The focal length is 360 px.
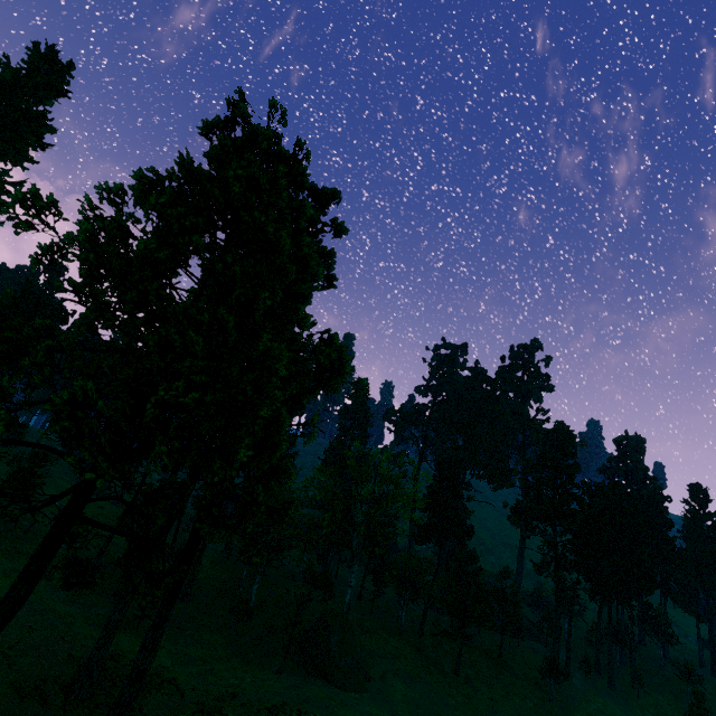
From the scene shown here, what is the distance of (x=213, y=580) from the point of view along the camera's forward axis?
166 feet

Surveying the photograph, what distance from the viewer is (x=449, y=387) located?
75938 millimetres

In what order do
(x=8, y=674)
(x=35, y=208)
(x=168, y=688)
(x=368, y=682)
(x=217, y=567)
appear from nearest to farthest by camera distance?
(x=35, y=208) < (x=8, y=674) < (x=168, y=688) < (x=368, y=682) < (x=217, y=567)

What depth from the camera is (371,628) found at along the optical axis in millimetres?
46188

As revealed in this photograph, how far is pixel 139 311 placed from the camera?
11305mm

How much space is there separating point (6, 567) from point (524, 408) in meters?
81.8

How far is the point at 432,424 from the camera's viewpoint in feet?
259

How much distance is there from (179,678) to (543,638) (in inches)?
2582

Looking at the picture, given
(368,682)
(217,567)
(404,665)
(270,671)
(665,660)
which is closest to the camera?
(270,671)

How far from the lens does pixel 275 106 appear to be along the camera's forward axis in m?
14.3

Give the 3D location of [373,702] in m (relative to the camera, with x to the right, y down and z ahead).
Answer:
(1.44, 32.82, 34.16)

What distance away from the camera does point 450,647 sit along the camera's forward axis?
49344 millimetres

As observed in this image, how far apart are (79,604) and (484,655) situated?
49.9 meters

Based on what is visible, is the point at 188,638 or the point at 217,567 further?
the point at 217,567

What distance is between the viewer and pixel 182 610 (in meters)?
39.6

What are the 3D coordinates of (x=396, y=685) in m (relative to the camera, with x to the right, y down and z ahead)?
(4.11, 34.88, 38.16)

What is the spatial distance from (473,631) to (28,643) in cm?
5839

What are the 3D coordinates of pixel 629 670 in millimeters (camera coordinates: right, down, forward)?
(46700, 53826, 61625)

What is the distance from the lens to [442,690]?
131ft

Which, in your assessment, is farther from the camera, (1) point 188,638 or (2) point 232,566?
(2) point 232,566

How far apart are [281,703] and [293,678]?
588cm

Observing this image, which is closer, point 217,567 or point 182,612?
point 182,612

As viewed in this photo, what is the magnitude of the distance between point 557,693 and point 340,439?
49622 millimetres
